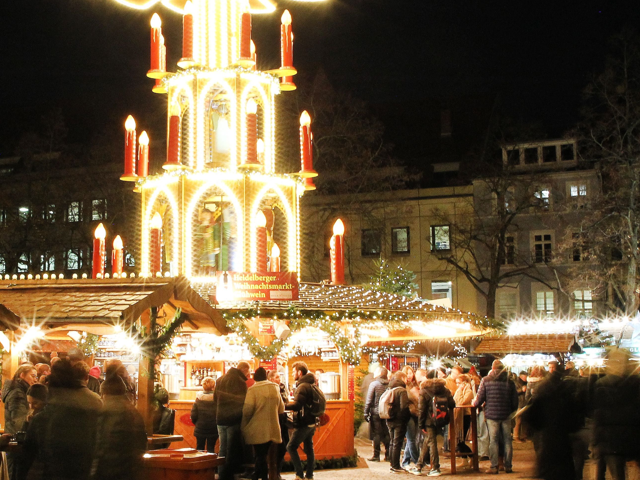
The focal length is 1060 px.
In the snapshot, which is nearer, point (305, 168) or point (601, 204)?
point (305, 168)

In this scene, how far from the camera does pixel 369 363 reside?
27582mm

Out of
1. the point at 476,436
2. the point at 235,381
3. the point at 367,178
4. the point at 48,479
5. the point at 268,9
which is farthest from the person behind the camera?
the point at 367,178

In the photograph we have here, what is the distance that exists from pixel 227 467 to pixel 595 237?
30.5 m

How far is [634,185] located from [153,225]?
21.1 metres

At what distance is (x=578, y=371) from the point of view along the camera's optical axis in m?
27.5

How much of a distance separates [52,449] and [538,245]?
44.6 meters

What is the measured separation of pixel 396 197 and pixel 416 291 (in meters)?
10.4

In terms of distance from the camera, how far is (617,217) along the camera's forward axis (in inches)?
1495

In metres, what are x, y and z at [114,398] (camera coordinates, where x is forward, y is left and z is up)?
(7.07, 1.39, -1.08)

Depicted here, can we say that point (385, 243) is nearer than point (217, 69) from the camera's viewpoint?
No

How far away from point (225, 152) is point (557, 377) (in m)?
13.9

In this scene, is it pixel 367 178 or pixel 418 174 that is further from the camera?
pixel 418 174

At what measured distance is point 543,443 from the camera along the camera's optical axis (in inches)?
406

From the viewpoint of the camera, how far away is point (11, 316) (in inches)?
337

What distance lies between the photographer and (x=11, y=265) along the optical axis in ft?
120

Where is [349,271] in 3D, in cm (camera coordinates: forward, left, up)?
(4511, -123, -133)

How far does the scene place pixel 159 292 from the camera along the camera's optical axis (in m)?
12.5

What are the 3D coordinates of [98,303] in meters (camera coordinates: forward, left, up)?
(12.78, 2.71, -0.78)

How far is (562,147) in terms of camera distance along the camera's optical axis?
4999 centimetres

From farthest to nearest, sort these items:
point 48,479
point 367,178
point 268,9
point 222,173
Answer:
point 367,178 > point 268,9 > point 222,173 > point 48,479

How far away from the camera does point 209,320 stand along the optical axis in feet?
44.5

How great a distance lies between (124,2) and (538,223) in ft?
97.1
